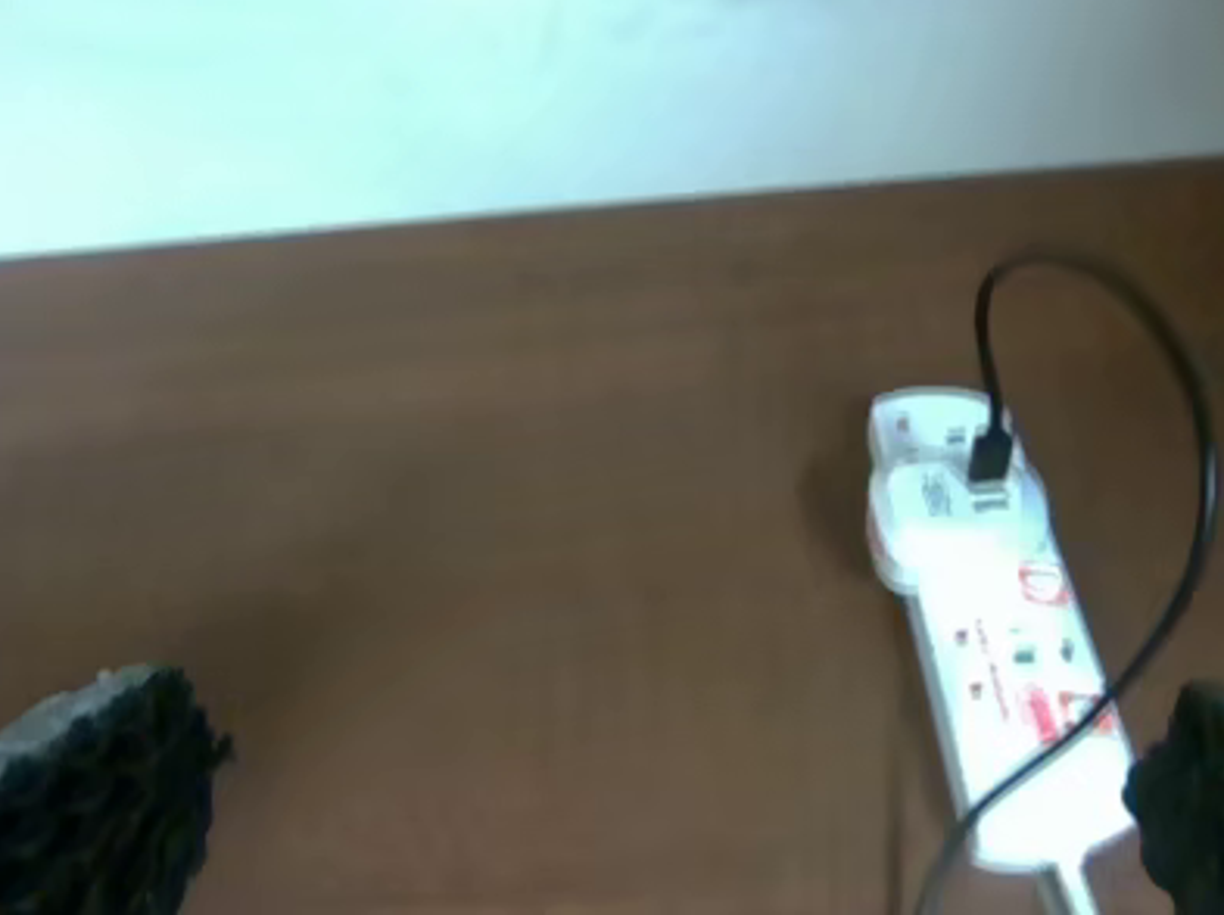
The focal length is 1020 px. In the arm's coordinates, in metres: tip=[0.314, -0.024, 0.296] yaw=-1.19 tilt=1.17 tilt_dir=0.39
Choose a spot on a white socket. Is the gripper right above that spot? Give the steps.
White socket: pixel (1001, 620)
Where the gripper would land: below the picture
Offset right in the picture: about 0.117 m
Offset up in the picture: about 0.158 m
Picture right, in the arm's axes = (cos(yaw), sin(yaw)) = (cos(-1.19), sin(-1.19)) = (0.372, -0.928)
Picture up, in the arm's axes = (-sin(yaw), cos(yaw)) = (0.928, 0.372)
Move = offset right * picture right + offset up * picture up = 0.117 * (0.372, -0.928) + 0.158 * (0.928, 0.372) = (0.190, -0.050) m
Target = tip + move = (0.314, -0.024) + (0.190, -0.050) = (0.504, -0.074) m
Length of the move = sqrt(0.190^2 + (-0.050)^2) = 0.196 m
Lined up (within 0.02 m)? 0.196 >= 0.02, so no
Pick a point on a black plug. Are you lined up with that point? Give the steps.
Black plug: pixel (988, 452)
Where the gripper would land: below the picture
Offset right in the picture: about 0.111 m
Offset up in the picture: about 0.202 m
Picture right, in the arm's axes = (cos(yaw), sin(yaw)) = (cos(-1.19), sin(-1.19)) = (0.372, -0.928)
Picture up, in the arm's axes = (-sin(yaw), cos(yaw)) = (0.928, 0.372)
Move = offset right * picture right + offset up * picture up = 0.111 * (0.372, -0.928) + 0.202 * (0.928, 0.372) = (0.229, -0.028) m
Target = tip + move = (0.314, -0.024) + (0.229, -0.028) = (0.543, -0.052) m
Length of the move = sqrt(0.229^2 + (-0.028)^2) = 0.231 m
Lined up (within 0.02 m)? 0.231 >= 0.02, so no
